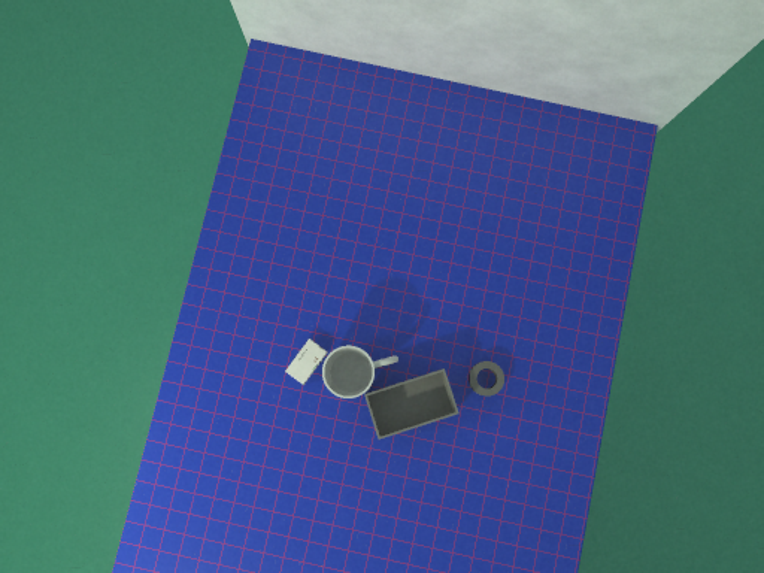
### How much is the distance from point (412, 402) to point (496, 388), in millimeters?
133

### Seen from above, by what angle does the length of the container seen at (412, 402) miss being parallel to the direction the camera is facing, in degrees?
71

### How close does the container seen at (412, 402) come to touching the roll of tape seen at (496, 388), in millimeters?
35

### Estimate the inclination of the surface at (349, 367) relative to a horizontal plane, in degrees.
0

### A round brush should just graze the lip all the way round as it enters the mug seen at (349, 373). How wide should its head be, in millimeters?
71

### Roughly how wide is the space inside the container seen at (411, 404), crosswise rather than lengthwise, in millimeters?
64

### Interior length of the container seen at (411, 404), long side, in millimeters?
121

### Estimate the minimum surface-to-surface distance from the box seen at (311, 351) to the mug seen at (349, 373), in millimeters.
12

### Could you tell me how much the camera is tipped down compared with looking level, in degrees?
83

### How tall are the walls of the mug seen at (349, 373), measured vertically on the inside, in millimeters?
74

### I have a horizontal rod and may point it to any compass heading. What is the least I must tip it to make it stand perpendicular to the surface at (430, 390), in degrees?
90

